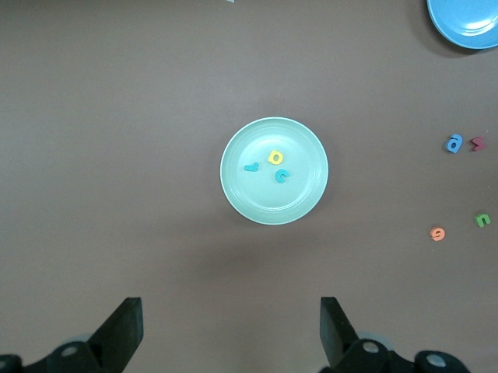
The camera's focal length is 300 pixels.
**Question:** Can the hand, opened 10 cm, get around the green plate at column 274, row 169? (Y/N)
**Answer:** N

